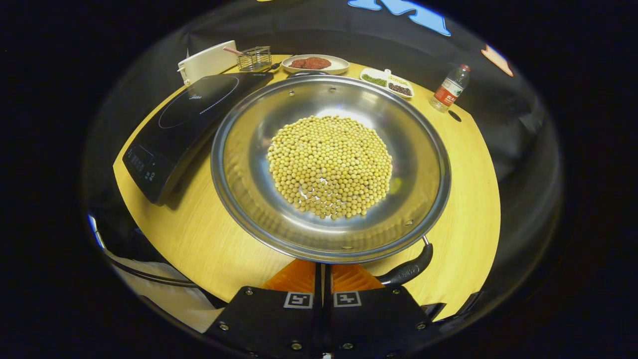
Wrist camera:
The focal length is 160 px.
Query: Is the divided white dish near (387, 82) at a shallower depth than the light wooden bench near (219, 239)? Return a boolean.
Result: false
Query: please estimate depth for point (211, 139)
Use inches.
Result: about 8.5 inches
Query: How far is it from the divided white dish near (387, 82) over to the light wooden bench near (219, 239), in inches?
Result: about 21.5 inches
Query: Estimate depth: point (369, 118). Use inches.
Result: about 8.1 inches
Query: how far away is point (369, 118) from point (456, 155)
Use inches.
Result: about 9.5 inches
